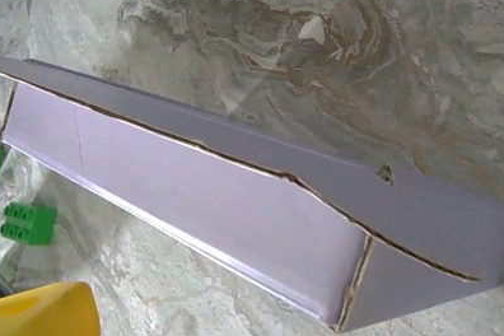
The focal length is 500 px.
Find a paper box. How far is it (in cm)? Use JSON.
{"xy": [362, 245], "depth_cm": 12.0}
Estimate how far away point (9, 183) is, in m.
0.496
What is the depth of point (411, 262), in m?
0.136
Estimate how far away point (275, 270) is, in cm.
13.1
